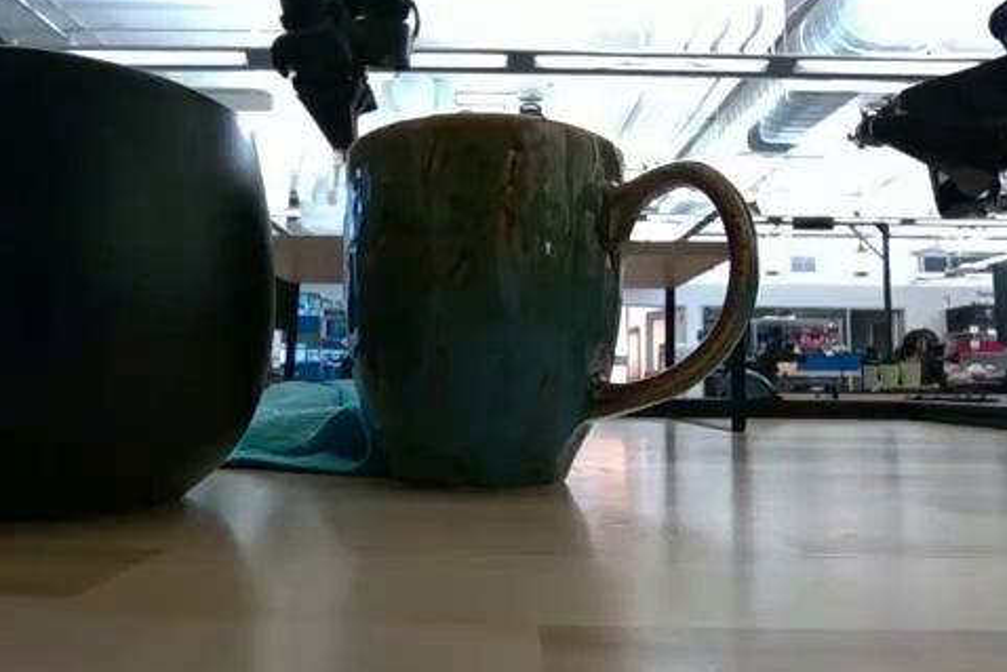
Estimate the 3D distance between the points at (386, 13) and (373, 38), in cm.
9.7
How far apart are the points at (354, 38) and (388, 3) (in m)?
0.095
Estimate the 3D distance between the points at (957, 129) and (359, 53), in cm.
48.9
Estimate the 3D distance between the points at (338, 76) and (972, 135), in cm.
48.5
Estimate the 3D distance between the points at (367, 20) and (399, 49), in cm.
3.9
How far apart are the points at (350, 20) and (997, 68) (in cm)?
50.0
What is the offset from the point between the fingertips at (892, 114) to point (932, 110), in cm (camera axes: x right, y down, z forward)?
0.8, 0.4, -2.1
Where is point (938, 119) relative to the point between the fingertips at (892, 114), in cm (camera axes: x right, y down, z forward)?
1.4, 0.7, -1.8
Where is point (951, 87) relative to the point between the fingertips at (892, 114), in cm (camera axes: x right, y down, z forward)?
1.8, -0.8, -2.2
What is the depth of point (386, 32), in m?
0.632
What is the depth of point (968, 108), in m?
0.356
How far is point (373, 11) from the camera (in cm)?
69.8
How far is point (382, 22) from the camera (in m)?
0.631
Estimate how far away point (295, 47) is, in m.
0.562
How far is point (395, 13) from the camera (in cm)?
71.5
